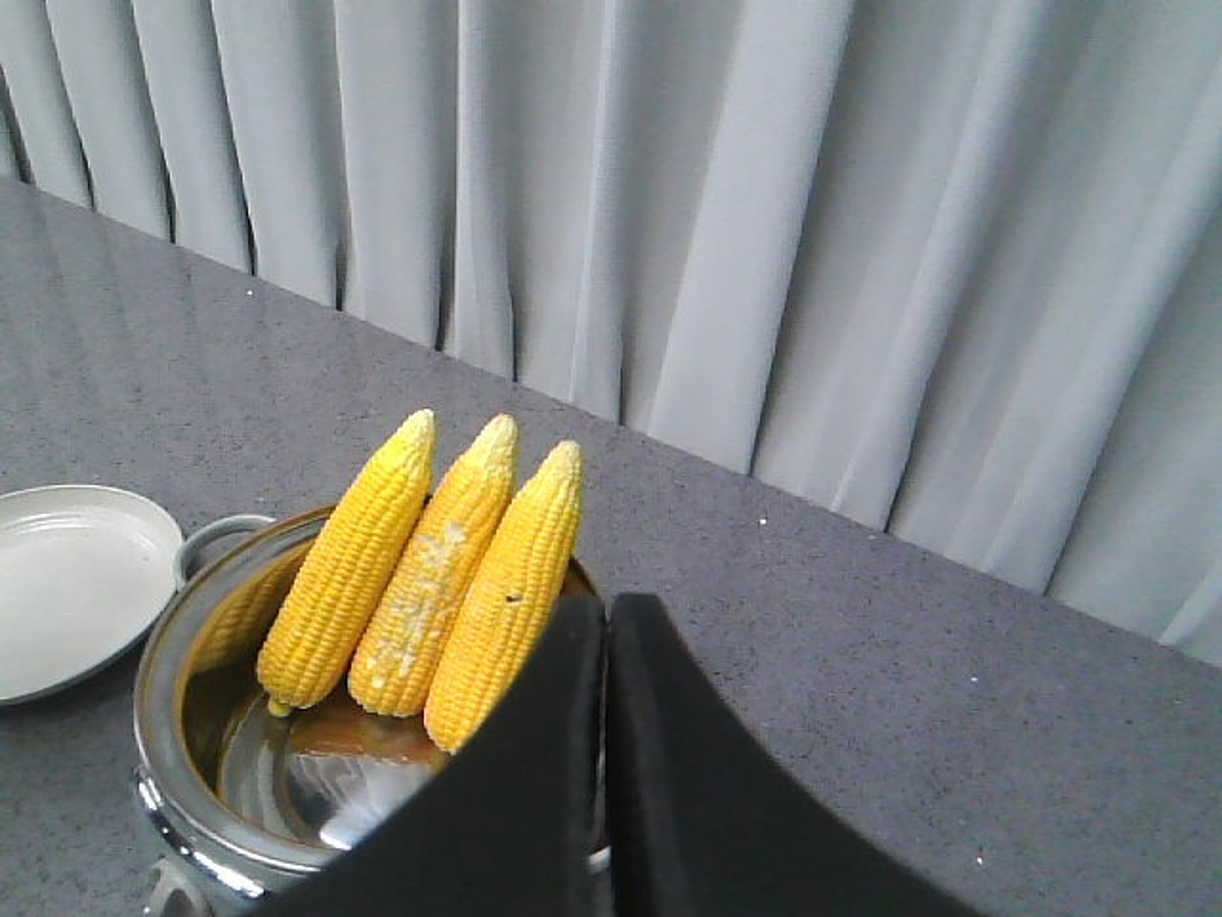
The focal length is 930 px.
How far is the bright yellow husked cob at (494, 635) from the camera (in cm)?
50.3
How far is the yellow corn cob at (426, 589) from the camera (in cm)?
51.9
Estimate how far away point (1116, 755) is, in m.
0.626
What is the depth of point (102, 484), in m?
0.753
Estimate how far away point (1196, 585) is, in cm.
68.8
